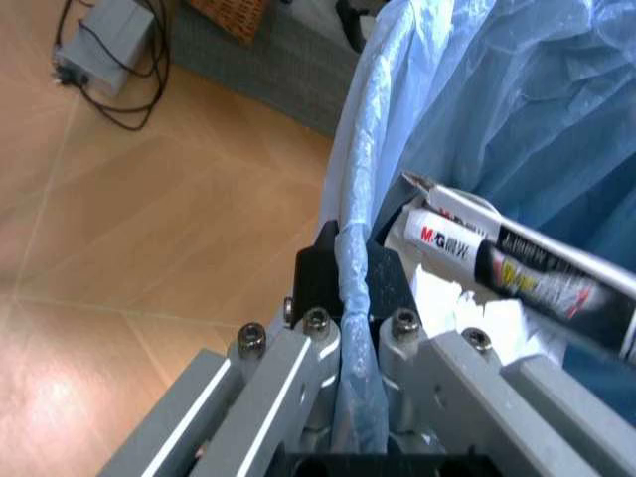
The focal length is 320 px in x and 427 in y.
**How far is the thin printed tube at pixel column 516, row 263 from me, looking through this camera, in inches? Digits only.**
6.6

**How far is the spot at column 530, row 133 from me, looking through this camera, in inches? Digits only.**
7.4

**How far is the spot at column 58, row 61 from me, looking through this camera, in inches? Digits only.**
32.3

**How far is the spot at column 95, row 138 from me, looking through this camera, in inches? Digits only.**
32.7

**How far is the spot at column 133, row 299 from me, looking through this camera, in inches? Digits only.**
29.8

**How far is the spot at column 186, row 124 from me, looking through this camera, in inches? Digits only.**
37.8

**how far away is the spot at column 77, row 150 from the camera in this shot
(Unit: inches) Digits only.**
31.6

